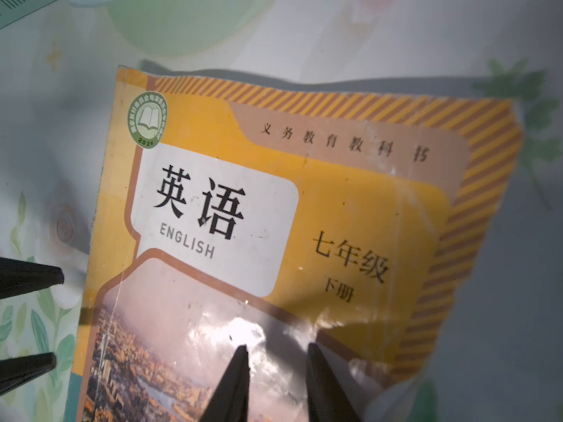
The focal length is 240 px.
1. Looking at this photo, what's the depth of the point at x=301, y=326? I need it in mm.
It's 100 millimeters away.
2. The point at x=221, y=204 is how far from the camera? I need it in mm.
Approximately 113 millimeters.
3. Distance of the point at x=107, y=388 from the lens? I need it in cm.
Roughly 14.4 centimeters.
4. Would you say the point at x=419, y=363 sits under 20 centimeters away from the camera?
yes
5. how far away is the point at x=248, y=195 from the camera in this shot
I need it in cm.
10.8 centimeters from the camera.
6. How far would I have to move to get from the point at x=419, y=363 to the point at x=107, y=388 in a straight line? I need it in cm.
Straight line: 18.1 centimeters.
